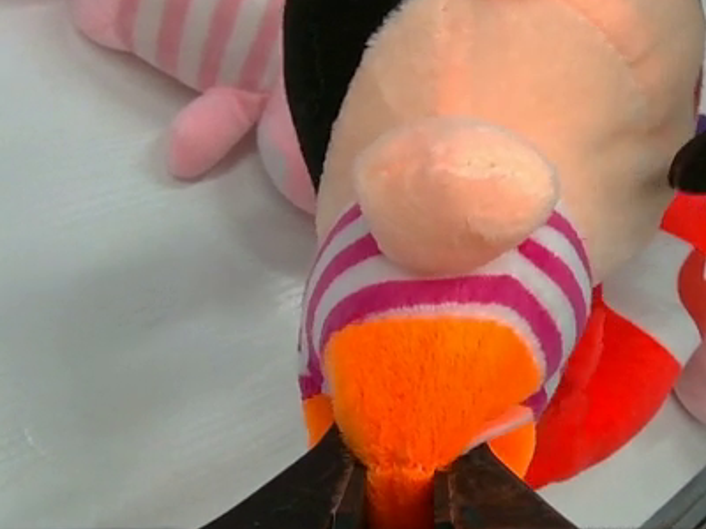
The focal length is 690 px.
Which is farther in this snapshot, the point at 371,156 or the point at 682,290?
the point at 682,290

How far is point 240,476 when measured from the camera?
0.294m

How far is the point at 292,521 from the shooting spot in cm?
8.0

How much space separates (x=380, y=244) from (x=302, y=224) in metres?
0.236

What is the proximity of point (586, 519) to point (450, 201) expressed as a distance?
0.323m

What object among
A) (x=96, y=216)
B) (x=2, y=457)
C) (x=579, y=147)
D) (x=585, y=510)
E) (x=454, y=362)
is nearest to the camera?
(x=454, y=362)

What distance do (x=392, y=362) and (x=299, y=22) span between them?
7.8 cm

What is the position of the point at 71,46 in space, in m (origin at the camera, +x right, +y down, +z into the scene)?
(-0.120, -0.093, 0.325)

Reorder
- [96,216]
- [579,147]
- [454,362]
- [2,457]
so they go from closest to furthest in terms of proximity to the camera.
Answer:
[454,362], [579,147], [2,457], [96,216]

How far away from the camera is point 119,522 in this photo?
0.270 m

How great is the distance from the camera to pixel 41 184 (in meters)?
0.300

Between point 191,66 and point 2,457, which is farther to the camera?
point 191,66

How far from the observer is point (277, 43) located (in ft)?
0.980

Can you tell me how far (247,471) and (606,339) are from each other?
0.595 feet

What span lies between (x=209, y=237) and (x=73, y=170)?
60 millimetres

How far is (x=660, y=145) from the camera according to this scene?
13.2 centimetres

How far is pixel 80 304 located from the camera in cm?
29.1

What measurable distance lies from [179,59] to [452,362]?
24.1 centimetres

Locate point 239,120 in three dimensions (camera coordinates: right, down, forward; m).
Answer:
(-0.048, -0.061, 0.311)

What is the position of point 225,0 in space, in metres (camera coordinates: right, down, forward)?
(-0.049, -0.103, 0.291)

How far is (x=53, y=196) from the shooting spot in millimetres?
300

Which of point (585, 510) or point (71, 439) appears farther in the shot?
point (585, 510)

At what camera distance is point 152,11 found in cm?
29.3
